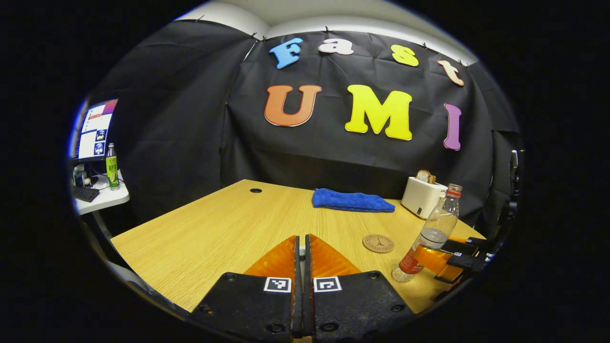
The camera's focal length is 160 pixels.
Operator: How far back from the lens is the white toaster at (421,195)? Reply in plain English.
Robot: Measured from the camera, the white toaster at (421,195) is 45.2 cm away.
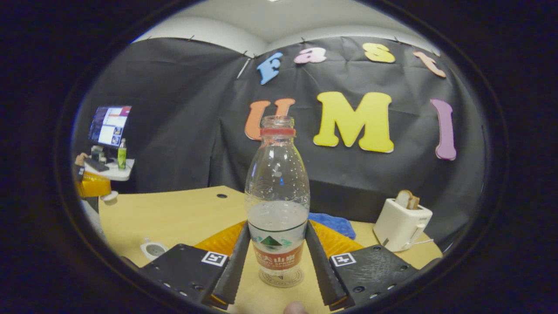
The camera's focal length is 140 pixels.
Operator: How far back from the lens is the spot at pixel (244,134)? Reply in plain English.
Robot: Measured from the camera, the spot at pixel (244,134) is 87.3 cm away.
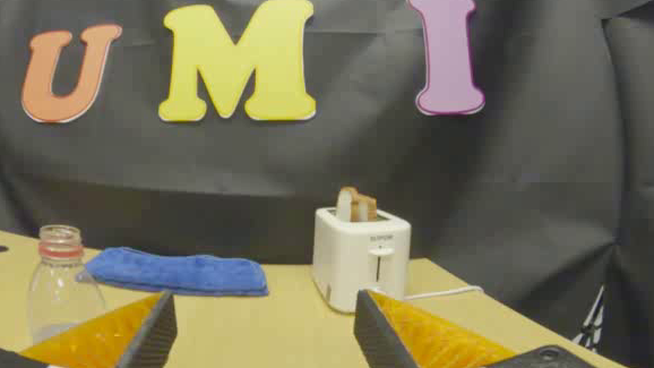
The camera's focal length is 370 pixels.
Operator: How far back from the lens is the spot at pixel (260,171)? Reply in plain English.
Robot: Measured from the camera, the spot at pixel (260,171) is 76.1 cm away.
